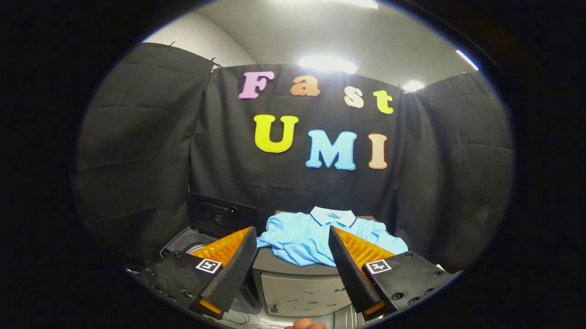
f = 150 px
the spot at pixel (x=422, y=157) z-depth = 29.4 in
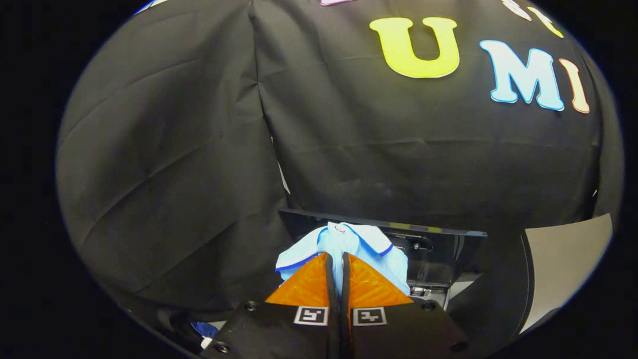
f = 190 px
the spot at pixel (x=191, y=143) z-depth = 20.7 in
